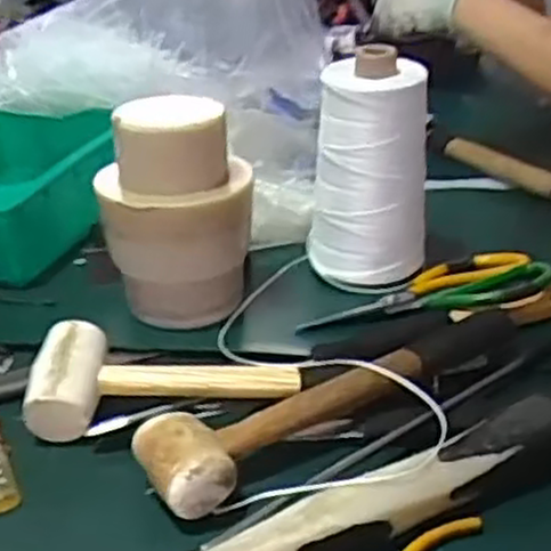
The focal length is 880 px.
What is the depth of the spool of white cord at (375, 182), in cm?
66.9
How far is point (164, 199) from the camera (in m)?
0.583
